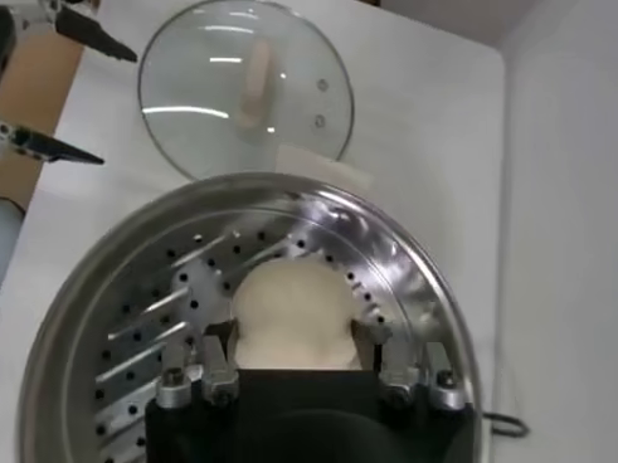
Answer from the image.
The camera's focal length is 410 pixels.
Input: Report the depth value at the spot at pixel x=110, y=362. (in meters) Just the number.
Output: 0.279
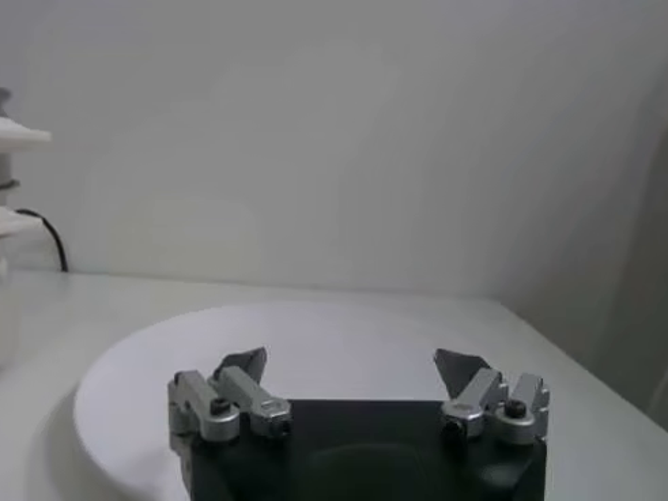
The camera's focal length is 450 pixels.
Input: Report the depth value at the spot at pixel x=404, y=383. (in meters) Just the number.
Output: 0.388
